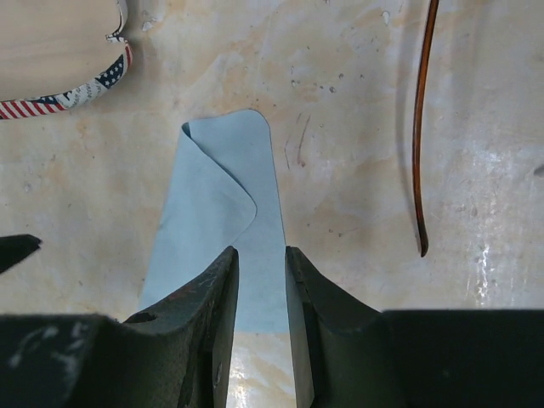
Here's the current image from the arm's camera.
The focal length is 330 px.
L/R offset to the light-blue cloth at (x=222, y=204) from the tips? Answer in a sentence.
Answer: The horizontal offset in the image from the tool tip to the light-blue cloth at (x=222, y=204) is 27 millimeters to the left.
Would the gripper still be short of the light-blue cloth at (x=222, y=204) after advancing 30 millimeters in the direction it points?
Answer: Yes.
